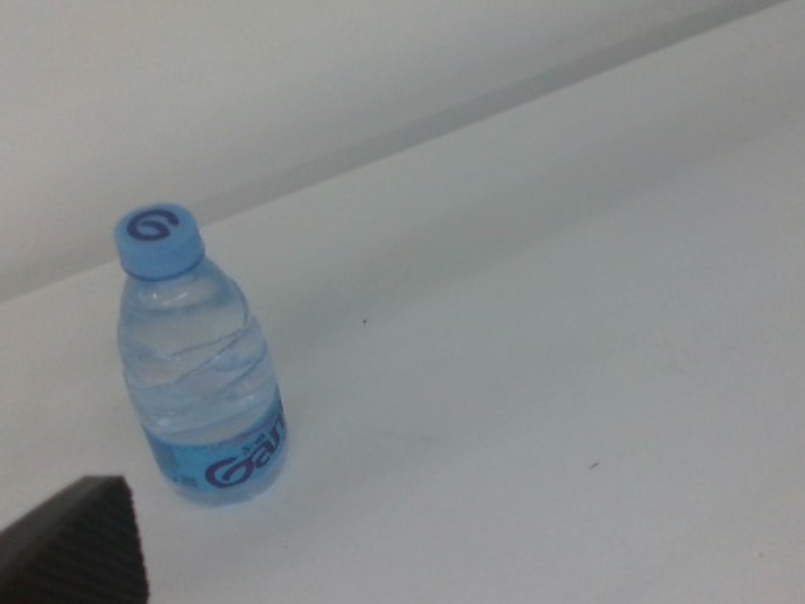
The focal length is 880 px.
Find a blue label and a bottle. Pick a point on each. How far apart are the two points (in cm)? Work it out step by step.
Blue label: pixel (204, 466), depth ≈ 42.4 cm
Bottle: pixel (200, 376), depth ≈ 38.6 cm
Difference across the image ≈ 4.7 cm
Depth difference = 42.4 - 38.6 = 3.8 cm
Distance = √(difference across the image² + depth difference²) = √(4.7² + 3.8²) = 6.0 cm
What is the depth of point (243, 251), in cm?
59.4
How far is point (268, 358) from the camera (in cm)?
42.7
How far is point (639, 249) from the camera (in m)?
0.586
